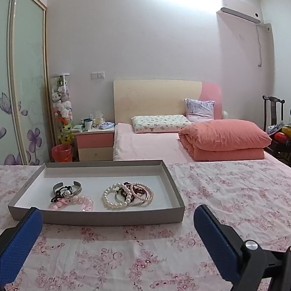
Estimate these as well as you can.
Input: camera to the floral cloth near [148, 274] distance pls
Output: The distance between the lens and the floral cloth near [148, 274] is 0.20 m.
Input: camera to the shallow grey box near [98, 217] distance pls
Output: The distance between the lens and the shallow grey box near [98, 217] is 0.27 m.
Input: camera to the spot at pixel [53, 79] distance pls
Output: The distance between the lens and the spot at pixel [53, 79] is 2.01 m.
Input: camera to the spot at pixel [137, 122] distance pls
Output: The distance between the lens and the spot at pixel [137, 122] is 2.04 m.
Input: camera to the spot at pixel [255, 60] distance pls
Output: The distance between the lens and the spot at pixel [255, 60] is 2.38 m.
